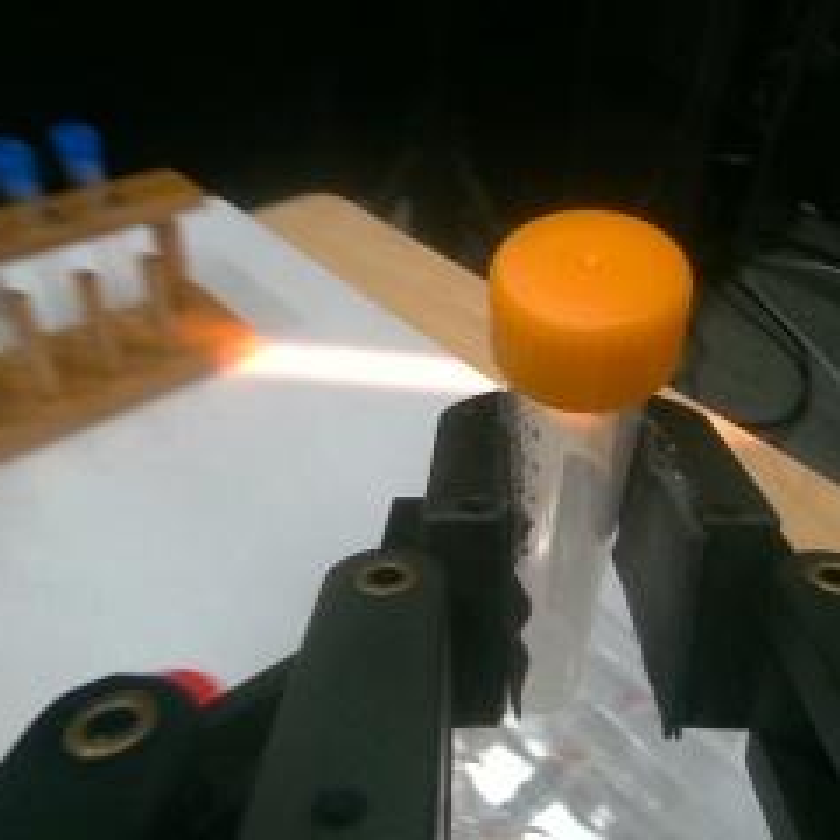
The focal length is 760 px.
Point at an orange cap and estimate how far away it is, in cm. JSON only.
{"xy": [589, 274], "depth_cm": 6.5}
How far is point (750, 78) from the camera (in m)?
1.43
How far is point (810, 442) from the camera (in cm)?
137.6
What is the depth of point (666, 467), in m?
0.08
